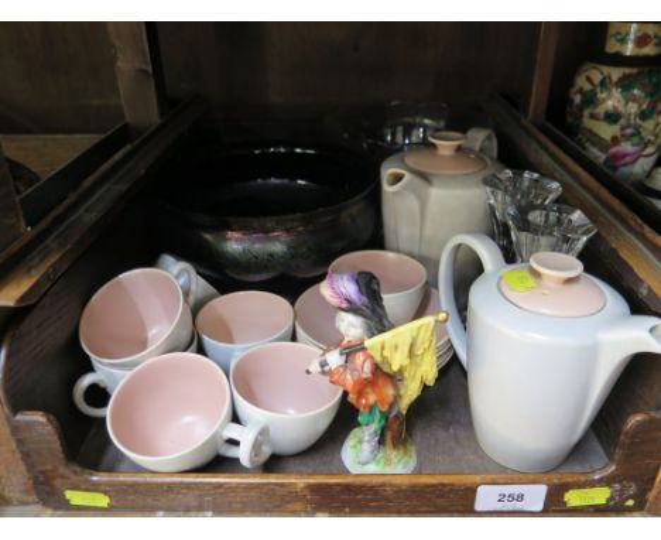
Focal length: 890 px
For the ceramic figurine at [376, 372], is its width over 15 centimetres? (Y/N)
N
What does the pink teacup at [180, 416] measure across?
9.3 centimetres
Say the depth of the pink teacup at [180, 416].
69.8 centimetres
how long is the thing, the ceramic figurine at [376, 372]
13.9 centimetres
